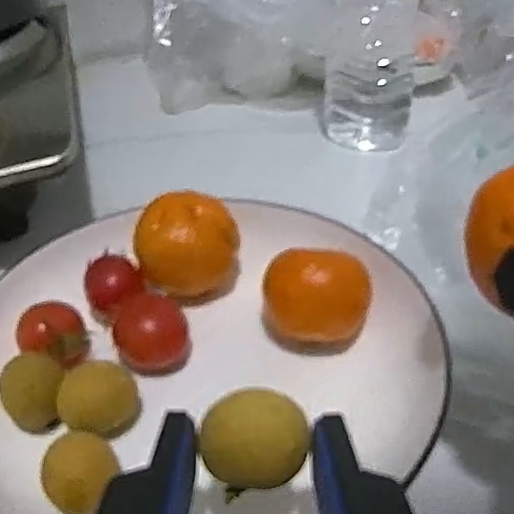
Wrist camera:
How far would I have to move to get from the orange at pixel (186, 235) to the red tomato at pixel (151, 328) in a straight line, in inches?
Approx. 1.6 in
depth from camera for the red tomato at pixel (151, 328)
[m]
Approx. 0.193 m
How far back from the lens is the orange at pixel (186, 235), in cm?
Approx. 21.4 cm
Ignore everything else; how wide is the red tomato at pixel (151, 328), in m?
Approx. 0.028 m
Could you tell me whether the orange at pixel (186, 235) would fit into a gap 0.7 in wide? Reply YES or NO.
NO
